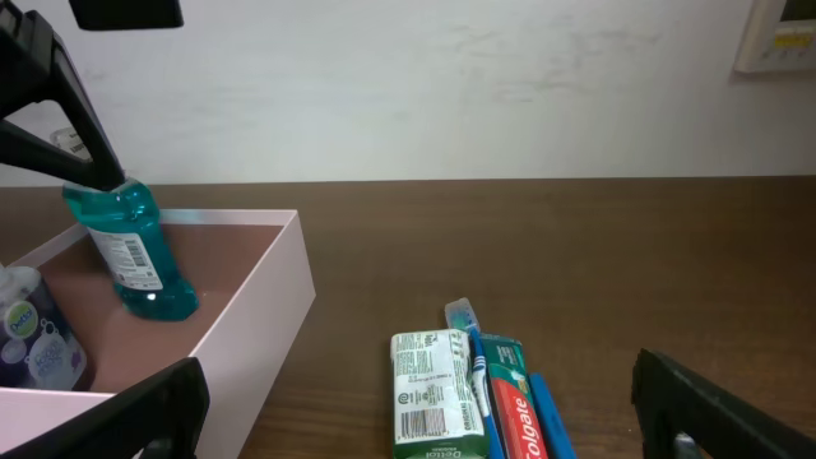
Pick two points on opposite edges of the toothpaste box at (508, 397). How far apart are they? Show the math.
Real size ~ 2.6 cm
Edges: (494, 401), (531, 392)
Size in the image = sqrt((531 - 494)**2 + (401 - 392)**2) = 38 px
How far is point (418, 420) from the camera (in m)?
0.243
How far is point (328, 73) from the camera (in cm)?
56.9
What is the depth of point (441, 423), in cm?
23.8
